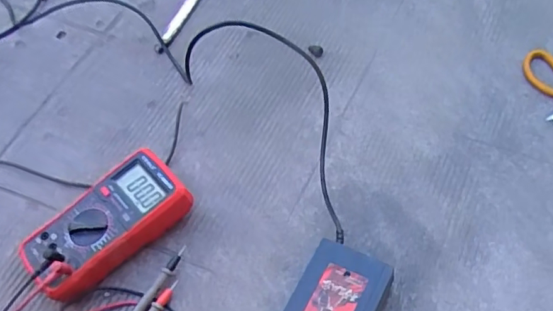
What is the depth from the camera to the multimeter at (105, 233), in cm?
57.1
